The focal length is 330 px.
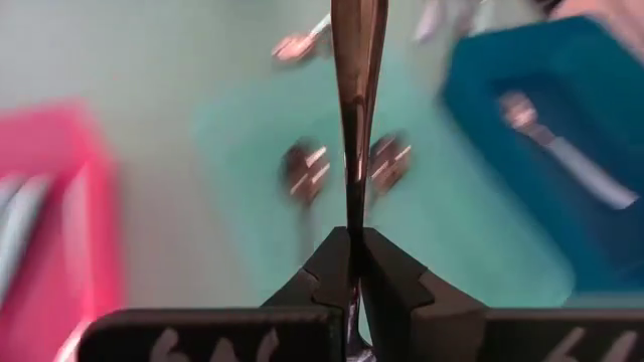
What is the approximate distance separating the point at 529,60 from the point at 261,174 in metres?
0.34

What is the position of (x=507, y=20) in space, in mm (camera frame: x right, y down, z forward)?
(250, -224, 441)

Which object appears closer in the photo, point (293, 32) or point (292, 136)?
point (292, 136)

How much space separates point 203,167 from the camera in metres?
0.31

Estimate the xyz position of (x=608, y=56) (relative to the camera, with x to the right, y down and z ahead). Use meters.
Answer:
(0.302, -0.136, 0.343)

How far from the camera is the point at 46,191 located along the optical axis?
0.27 m

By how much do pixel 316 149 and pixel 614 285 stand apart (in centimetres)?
25.9

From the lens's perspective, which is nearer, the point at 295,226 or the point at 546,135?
the point at 295,226

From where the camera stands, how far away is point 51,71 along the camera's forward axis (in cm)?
34.4

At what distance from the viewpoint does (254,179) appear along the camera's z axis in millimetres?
305

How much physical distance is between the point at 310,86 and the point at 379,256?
12.03 inches

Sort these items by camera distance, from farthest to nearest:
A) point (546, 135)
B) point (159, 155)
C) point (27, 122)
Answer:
point (546, 135), point (159, 155), point (27, 122)

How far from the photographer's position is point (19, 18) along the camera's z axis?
374 millimetres

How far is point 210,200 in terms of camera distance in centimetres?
29.2

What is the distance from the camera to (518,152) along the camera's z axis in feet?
0.87

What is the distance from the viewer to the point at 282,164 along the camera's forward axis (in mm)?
314

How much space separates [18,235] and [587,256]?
42.3 cm
